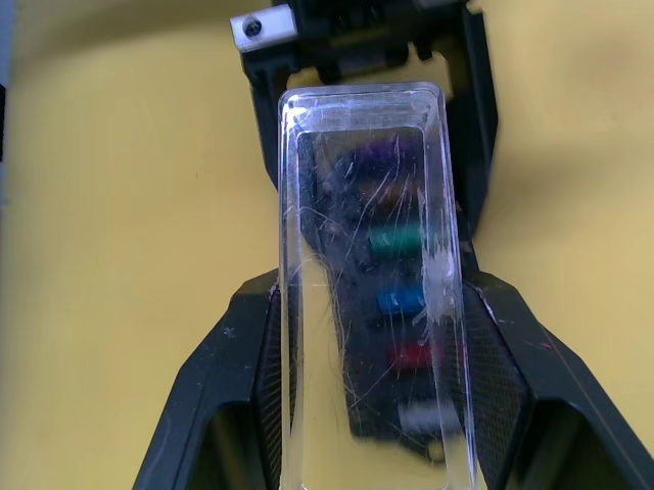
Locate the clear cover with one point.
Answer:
(357, 204)

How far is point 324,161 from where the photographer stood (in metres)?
0.101

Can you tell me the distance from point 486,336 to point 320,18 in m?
0.116

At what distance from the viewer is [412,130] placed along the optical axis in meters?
0.100

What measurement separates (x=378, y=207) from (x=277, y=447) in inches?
2.24

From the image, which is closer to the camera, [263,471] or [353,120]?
[263,471]

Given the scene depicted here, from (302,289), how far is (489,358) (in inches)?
1.72

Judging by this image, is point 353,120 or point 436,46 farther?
point 436,46

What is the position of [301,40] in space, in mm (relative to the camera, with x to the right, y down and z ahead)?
(-8, -71, 137)

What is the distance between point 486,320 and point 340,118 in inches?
2.37

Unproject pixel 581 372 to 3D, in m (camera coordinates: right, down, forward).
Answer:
(0.041, 0.020, 0.062)

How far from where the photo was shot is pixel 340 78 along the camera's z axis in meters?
0.166

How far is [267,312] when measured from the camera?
0.073 meters

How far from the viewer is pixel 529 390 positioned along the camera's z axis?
5.9 centimetres

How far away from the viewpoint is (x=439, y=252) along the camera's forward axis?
93 mm

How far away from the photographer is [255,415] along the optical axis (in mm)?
61

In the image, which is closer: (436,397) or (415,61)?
(436,397)

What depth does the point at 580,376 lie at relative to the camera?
6.2 centimetres
